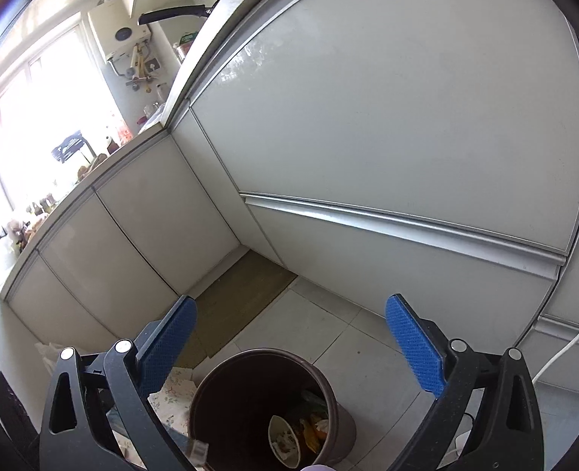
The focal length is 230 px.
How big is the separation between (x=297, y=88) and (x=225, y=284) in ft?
3.140

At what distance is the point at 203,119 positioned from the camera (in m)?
0.517

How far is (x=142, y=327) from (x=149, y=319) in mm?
60

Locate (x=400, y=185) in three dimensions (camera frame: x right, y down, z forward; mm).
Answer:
(130, -59, 249)

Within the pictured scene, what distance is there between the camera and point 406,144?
20.6 cm

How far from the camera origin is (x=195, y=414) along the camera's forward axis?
11.66 inches

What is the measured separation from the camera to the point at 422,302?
0.354 metres

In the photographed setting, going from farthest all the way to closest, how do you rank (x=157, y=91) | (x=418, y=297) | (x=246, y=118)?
(x=157, y=91) → (x=246, y=118) → (x=418, y=297)

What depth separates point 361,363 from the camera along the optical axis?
529 mm

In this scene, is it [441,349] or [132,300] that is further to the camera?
[132,300]

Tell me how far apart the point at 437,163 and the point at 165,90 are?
4.866ft

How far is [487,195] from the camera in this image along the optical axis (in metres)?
0.163

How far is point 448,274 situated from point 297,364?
264mm

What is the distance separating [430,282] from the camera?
30.8 centimetres

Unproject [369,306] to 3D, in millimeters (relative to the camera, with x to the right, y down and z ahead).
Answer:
(195, 175, 533)

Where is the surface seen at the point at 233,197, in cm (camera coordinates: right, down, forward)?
(-18.2, -12.4, 73.9)

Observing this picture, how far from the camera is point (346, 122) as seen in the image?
244 mm

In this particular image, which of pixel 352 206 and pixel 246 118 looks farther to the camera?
pixel 246 118

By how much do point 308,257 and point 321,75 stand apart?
461 mm

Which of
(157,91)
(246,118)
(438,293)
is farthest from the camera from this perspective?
(157,91)

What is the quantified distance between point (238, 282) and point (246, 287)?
70 millimetres

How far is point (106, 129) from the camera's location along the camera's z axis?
0.984 metres
